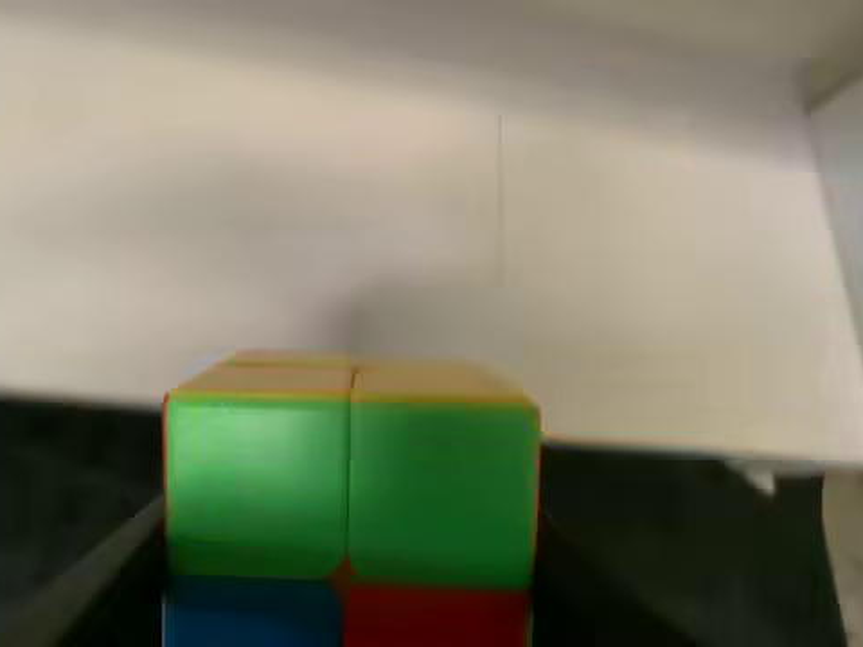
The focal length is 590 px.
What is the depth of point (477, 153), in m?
0.245
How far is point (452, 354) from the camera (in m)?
0.219
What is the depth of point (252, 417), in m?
0.080
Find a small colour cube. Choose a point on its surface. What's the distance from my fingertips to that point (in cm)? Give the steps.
Where the fingertips would meet: at (353, 504), depth: about 9.8 cm
Small colour cube: at (225, 611), depth: about 8.2 cm
Ahead = object depth - fingertip depth = 8.2 - 9.8 = -1.6 cm
Right of the fingertips: about -1.8 cm
Down from the fingertips: about 1.1 cm
Total distance = sqrt(ahead^2 + right^2 + down^2) = sqrt((-1.6)^2 + (-1.8)^2 + 1.1^2) = 2.6 cm
